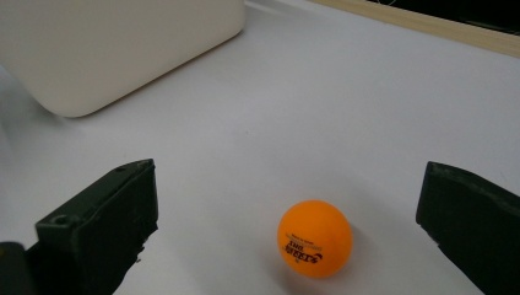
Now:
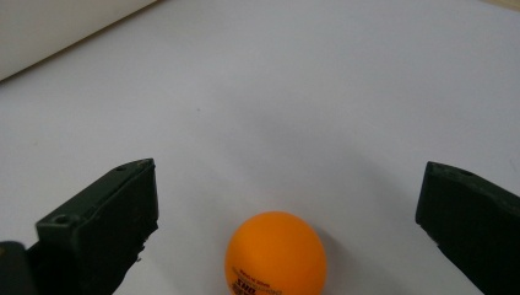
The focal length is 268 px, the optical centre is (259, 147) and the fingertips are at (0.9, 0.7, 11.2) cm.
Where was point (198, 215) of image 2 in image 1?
[249, 209]
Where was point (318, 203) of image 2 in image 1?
[344, 201]
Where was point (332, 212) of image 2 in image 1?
[356, 207]
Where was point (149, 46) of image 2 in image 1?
[204, 84]
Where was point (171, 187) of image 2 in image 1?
[225, 188]
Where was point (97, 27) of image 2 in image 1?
[165, 70]
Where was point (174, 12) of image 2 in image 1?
[223, 59]
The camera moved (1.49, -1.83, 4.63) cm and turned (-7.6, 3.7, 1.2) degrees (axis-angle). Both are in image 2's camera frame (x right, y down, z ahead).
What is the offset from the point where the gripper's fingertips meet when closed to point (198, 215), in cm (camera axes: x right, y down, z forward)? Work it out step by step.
In image 1: (249, 209)
Lens distortion: small
Without the rotation = (249, 209) rotated by (7.6, -3.7, -1.2) degrees = (233, 173)
Disparity in y = 173 - 215 = -42 px
Pixels from centre = 173 - 147 = 26 px
Depth = (focal length * move down - pixels from centre * move ahead) / disparity = (268 * (-1.83) - 26 * 4.63) / (-42) = (-490.44 - 120.38) / (-42) = -610.82 / (-42) = 14.5 cm
Right of the camera = (x - centre x) * depth / focal length = (198 - 259) * 14.5 / 268 = -3.3 cm
Down from the camera = (y - centre y) * depth / focal length = (215 - 147) * 14.5 / 268 = 3.7 cm
From the fingertips = (right, down, depth) - fingertips = (-3.3, 3.7, 14.5) - (0.9, 0.7, 11.2) = (-4.2, 3.0, 3.3) cm
Between the fingers? no
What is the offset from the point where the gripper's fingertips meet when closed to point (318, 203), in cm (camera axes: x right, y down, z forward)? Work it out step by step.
In image 1: (344, 201)
Lens distortion: small
Without the rotation = (344, 201) rotated by (7.6, -3.7, -1.2) degrees = (325, 163)
Disparity in y = 163 - 203 = -40 px
Pixels from centre = 163 - 147 = 16 px
Depth = (focal length * move down - pixels from centre * move ahead) / disparity = (268 * (-1.83) - 16 * 4.63) / (-40) = (-490.44 - 74.08) / (-40) = -564.52 / (-40) = 14.1 cm
Right of the camera = (x - centre x) * depth / focal length = (318 - 259) * 14.1 / 268 = 3.1 cm
Down from the camera = (y - centre y) * depth / focal length = (203 - 147) * 14.1 / 268 = 2.9 cm
From the fingertips = (right, down, depth) - fingertips = (3.1, 2.9, 14.1) - (0.9, 0.7, 11.2) = (2.2, 2.2, 2.9) cm
Between the fingers? no
